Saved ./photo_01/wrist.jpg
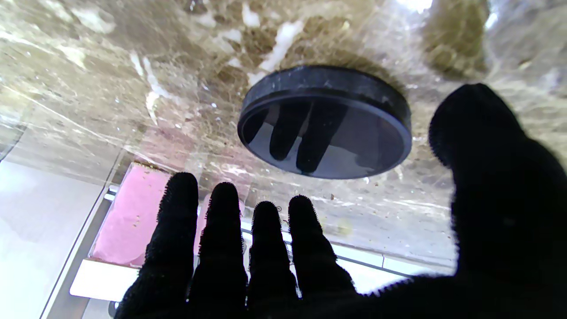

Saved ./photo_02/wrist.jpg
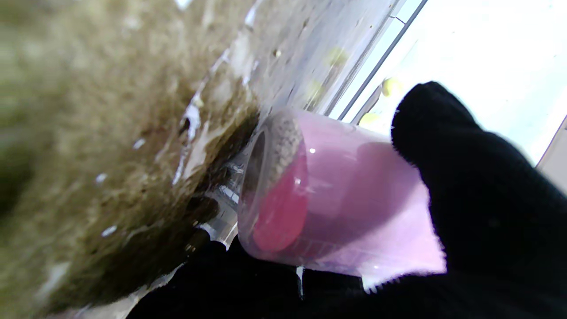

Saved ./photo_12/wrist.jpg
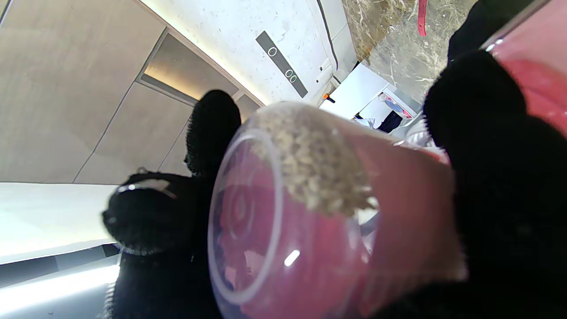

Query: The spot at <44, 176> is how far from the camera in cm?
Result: 71.4 centimetres.
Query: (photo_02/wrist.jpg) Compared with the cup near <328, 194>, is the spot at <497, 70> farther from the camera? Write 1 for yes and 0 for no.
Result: 1
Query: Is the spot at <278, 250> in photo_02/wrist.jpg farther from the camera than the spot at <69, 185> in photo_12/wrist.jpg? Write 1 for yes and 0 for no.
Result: 0
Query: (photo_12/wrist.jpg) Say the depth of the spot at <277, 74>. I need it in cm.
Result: 99.9 centimetres.
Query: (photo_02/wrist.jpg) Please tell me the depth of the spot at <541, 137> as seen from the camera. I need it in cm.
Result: 43.2 centimetres.
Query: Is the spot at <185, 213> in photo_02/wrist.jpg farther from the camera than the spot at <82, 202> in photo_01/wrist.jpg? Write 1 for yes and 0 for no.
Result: 0
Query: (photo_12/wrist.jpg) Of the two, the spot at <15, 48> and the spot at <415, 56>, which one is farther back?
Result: The spot at <415, 56>.
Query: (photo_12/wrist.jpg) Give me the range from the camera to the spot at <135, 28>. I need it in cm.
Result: 59.4 centimetres.
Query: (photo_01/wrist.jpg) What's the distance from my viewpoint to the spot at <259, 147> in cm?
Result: 13.3 centimetres.
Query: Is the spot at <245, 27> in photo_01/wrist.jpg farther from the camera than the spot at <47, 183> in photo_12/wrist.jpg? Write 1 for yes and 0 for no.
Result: 0
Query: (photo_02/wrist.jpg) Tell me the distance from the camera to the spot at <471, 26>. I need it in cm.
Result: 44.6 centimetres.
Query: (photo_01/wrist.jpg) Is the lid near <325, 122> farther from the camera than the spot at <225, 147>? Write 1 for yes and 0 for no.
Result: 0
